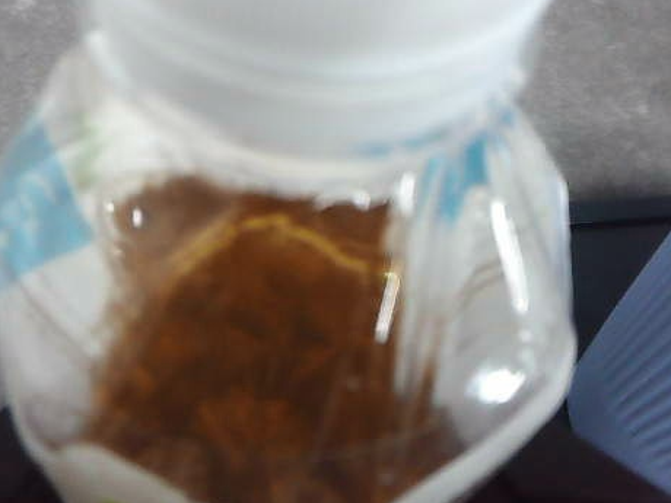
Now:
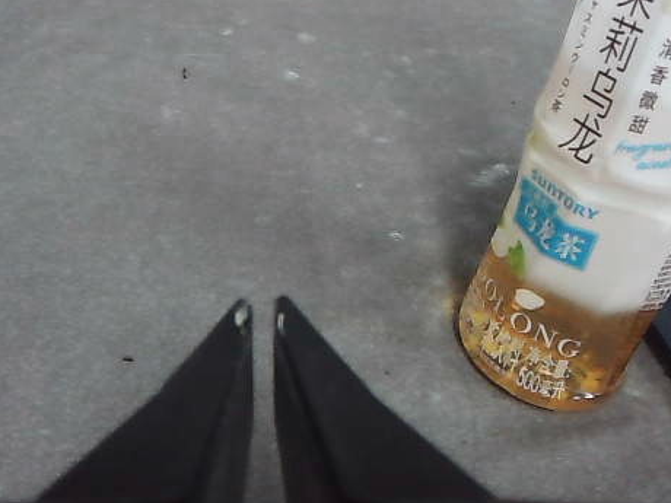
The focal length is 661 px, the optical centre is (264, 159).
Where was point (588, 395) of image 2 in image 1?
out of view
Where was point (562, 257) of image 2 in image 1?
out of view
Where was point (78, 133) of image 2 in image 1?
out of view
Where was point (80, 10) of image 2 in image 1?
out of view
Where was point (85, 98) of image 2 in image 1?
out of view
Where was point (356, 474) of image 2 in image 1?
on the gripper
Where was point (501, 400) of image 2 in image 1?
out of view
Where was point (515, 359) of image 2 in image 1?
out of view
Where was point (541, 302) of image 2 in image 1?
out of view
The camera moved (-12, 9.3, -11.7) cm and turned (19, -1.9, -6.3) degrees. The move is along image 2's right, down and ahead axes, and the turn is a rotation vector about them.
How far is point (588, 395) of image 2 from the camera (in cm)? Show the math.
Same point in image 1: out of view, so can't triangulate
Depth by eye ≈ 24.2 cm
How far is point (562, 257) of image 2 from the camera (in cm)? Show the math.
Same point in image 1: out of view, so can't triangulate
Depth by eye ≈ 20.6 cm
